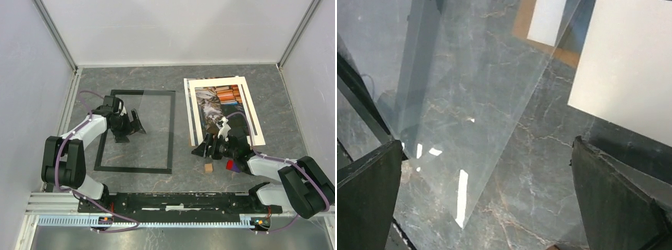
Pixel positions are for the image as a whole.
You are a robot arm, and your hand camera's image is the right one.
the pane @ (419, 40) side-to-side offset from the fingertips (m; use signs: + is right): -0.051
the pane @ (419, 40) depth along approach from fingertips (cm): 11.6
